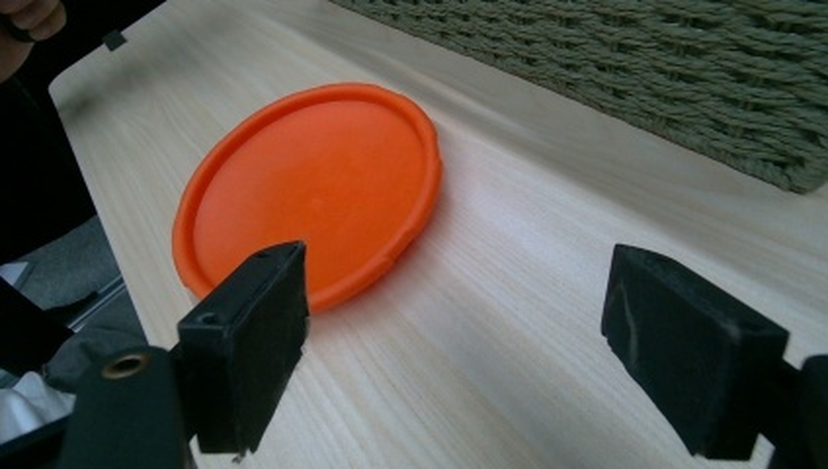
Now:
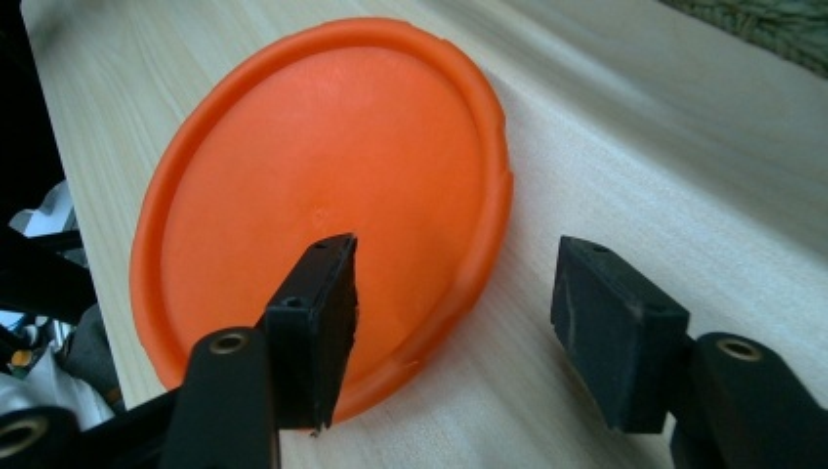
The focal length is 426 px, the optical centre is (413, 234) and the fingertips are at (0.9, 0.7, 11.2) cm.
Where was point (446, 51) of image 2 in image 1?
[401, 98]
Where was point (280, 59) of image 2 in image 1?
[282, 110]
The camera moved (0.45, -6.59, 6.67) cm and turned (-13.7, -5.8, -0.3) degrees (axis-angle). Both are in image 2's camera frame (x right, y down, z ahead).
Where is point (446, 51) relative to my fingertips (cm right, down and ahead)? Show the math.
Match in image 1: (401, 98)
Lens distortion: small
Without the rotation = (401, 98) rotated by (13.7, 5.8, 0.3) degrees = (447, -27)
Shift in y = -27 - 51 = -78 px
Pixels from centre = -27 - 234 = -261 px
Depth = (focal length * move down - pixels from centre * move ahead) / shift = (426 * (-6.59) - (-261) * 6.67) / (-78) = (-2807.34 - (-1740.87)) / (-78) = -1066.47 / (-78) = 13.7 cm
Right of the camera = (x - centre x) * depth / focal length = (446 - 413) * 13.7 / 426 = 1.1 cm
Down from the camera = (y - centre y) * depth / focal length = (51 - 234) * 13.7 / 426 = -5.9 cm
From the fingertips = (right, down, depth) - fingertips = (1.1, -5.9, 13.7) - (0.9, 0.7, 11.2) = (0.2, -6.6, 2.5) cm
Would closing now pinch that exact spot? no
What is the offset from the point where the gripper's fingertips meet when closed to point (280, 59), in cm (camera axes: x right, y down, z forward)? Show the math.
Match in image 1: (282, 110)
Lens distortion: small
Without the rotation = (282, 110) rotated by (13.7, 5.8, 0.3) degrees = (318, -7)
Shift in y = -7 - 59 = -66 px
Pixels from centre = -7 - 234 = -241 px
Depth = (focal length * move down - pixels from centre * move ahead) / shift = (426 * (-6.59) - (-241) * 6.67) / (-66) = (-2807.34 - (-1607.47)) / (-66) = -1199.87 / (-66) = 18.2 cm
Right of the camera = (x - centre x) * depth / focal length = (280 - 413) * 18.2 / 426 = -5.7 cm
Down from the camera = (y - centre y) * depth / focal length = (59 - 234) * 18.2 / 426 = -7.5 cm
From the fingertips = (right, down, depth) - fingertips = (-5.7, -7.5, 18.2) - (0.9, 0.7, 11.2) = (-6.6, -8.2, 7.0) cm
Would closing now pinch that exact spot? no
